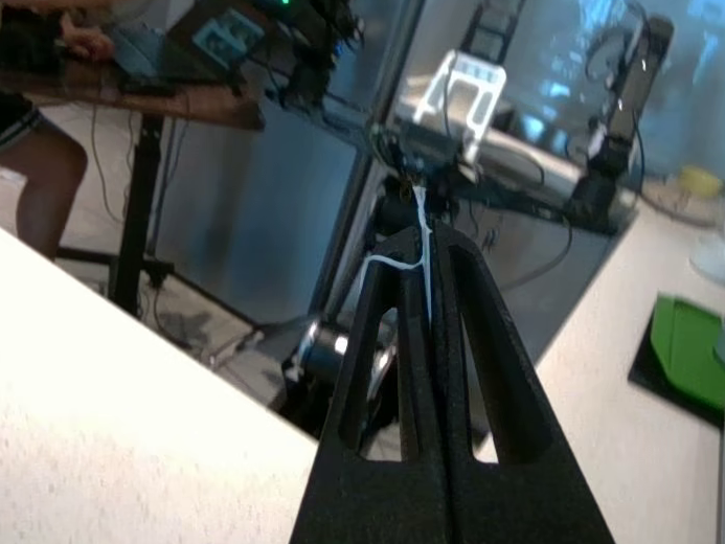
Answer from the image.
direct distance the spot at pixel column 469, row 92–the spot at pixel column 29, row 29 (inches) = 33.0
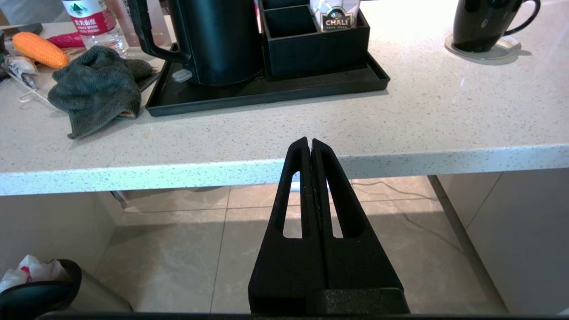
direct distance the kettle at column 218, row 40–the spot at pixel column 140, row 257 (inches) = 46.1
